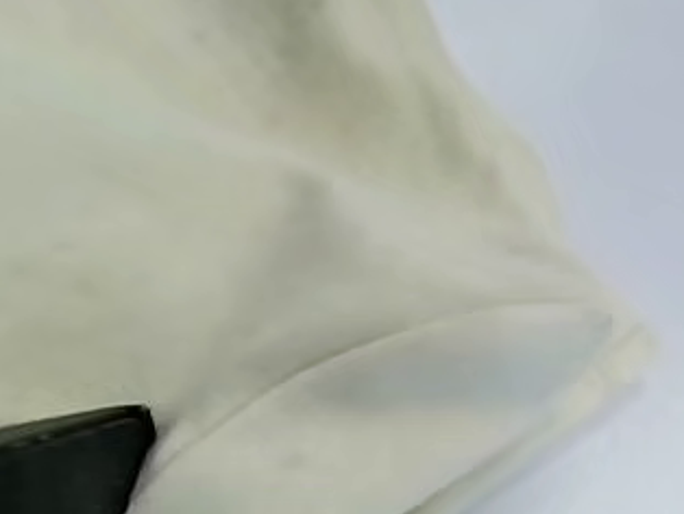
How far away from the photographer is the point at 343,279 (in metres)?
0.11

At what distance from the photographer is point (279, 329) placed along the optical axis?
10.8 centimetres

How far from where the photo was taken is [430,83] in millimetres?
153

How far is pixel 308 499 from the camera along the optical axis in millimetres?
95

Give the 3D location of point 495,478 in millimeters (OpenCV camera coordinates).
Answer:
(25, 37, 105)

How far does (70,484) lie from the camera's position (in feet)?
0.27

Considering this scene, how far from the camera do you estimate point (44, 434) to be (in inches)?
3.15

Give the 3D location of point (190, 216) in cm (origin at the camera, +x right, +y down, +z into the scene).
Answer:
(-2.3, -0.6, 11.3)

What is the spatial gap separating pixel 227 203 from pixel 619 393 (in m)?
0.09

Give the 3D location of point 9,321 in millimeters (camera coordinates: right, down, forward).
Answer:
(-44, 10, 100)

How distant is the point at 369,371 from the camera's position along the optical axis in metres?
0.11

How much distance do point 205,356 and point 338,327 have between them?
0.02 meters

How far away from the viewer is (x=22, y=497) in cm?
7.5

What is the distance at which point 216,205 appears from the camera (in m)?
0.11

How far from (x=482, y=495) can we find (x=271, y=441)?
0.116 feet
